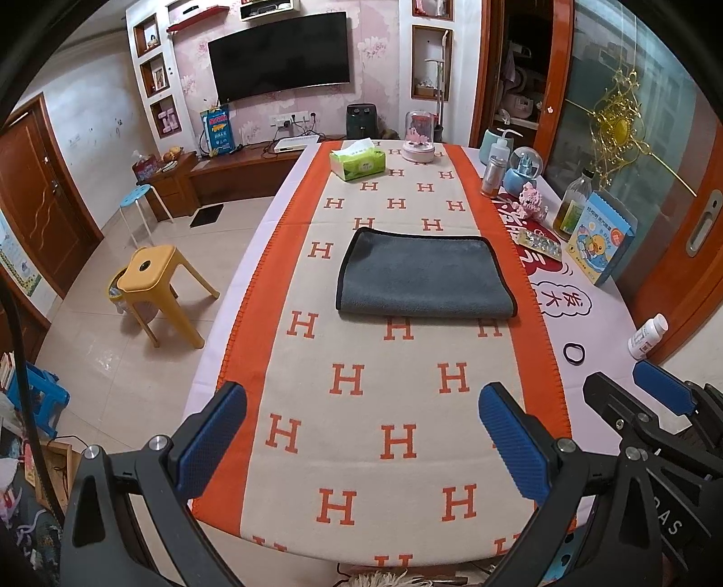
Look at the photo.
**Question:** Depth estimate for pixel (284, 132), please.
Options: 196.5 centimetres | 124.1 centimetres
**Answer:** 196.5 centimetres

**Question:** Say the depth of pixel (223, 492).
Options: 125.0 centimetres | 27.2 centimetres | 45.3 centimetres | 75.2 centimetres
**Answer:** 27.2 centimetres

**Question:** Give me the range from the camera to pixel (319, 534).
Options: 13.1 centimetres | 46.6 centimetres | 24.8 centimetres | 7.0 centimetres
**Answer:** 24.8 centimetres

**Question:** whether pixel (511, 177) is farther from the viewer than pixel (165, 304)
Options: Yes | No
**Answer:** No

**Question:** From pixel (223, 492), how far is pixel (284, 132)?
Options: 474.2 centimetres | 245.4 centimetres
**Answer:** 245.4 centimetres

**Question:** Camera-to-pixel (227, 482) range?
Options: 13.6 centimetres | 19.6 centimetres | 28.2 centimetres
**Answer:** 28.2 centimetres

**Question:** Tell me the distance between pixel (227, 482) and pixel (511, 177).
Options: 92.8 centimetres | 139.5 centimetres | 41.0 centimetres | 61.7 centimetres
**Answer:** 92.8 centimetres

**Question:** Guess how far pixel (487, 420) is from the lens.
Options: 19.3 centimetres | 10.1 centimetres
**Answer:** 10.1 centimetres

